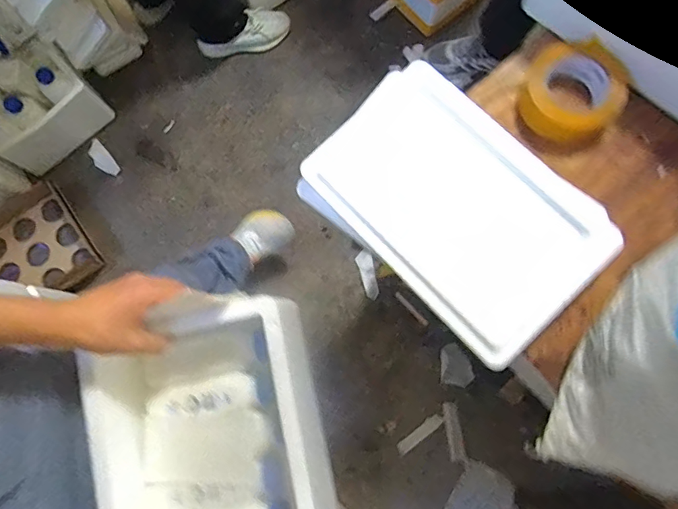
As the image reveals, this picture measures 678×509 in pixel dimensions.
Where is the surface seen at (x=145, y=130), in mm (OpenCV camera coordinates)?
(-554, -356, 1287)

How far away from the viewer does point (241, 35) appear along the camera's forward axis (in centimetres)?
126.4

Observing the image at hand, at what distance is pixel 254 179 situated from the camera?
1.23m

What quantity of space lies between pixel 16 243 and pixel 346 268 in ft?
2.94

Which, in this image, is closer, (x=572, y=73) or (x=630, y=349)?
(x=630, y=349)

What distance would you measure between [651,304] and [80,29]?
1.33 m

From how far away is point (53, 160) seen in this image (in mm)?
1203

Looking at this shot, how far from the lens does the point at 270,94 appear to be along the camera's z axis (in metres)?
1.28

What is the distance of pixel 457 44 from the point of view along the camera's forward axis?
1186 mm

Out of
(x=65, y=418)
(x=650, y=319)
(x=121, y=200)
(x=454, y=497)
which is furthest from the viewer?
(x=121, y=200)

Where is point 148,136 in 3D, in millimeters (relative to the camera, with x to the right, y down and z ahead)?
(-543, -336, 1283)

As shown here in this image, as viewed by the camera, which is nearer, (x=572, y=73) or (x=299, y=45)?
(x=572, y=73)

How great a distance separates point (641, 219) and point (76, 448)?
72.0 cm

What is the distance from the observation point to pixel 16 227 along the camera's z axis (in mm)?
1223

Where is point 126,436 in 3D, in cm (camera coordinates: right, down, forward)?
(-24.8, 21.1, 52.3)

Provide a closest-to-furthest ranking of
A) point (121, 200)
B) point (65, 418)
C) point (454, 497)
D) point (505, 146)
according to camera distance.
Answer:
point (65, 418) → point (505, 146) → point (454, 497) → point (121, 200)

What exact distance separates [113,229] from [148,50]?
0.55 m

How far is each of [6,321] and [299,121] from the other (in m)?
0.99

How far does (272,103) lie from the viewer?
127.6 cm

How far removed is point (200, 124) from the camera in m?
1.28

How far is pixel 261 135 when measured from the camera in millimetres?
1253

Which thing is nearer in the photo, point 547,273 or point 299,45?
point 547,273

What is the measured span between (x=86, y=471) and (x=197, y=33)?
46.42 inches
